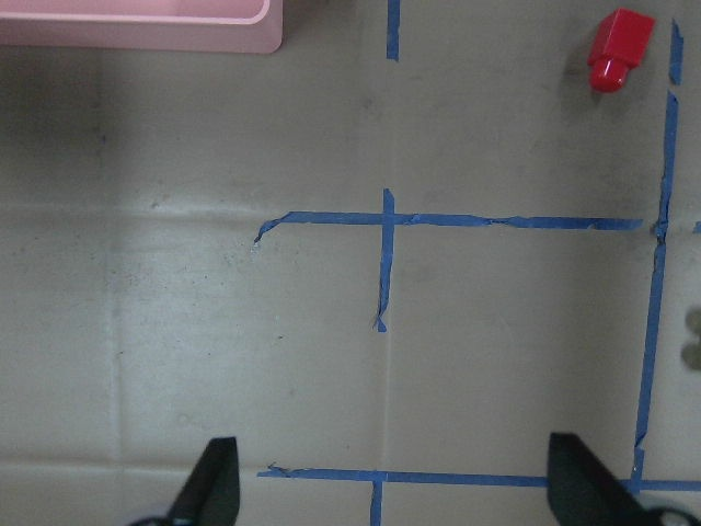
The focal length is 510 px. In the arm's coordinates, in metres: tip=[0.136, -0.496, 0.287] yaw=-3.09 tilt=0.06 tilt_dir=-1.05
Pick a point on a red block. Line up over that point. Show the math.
Red block: pixel (624, 33)
Spot straight below the gripper: (376, 306)
Gap right in the image ~ 0.198 m
Gap up in the image ~ 0.216 m
Image right, in the arm's axes = (cos(yaw), sin(yaw)) = (cos(-3.09), sin(-3.09)) = (-0.999, -0.052)
Image up, in the arm's axes = (-sin(yaw), cos(yaw)) = (0.052, -0.999)
Move = gap right * image right + gap up * image up = 0.198 * (-0.999, -0.052) + 0.216 * (0.052, -0.999) = (-0.187, -0.226) m
Target = tip + move = (0.136, -0.496) + (-0.187, -0.226) = (-0.051, -0.722) m
Length of the move = sqrt((-0.187)**2 + (-0.226)**2) = 0.293 m
Lined up before moving (within 0.02 m)? 0.293 >= 0.02, so no
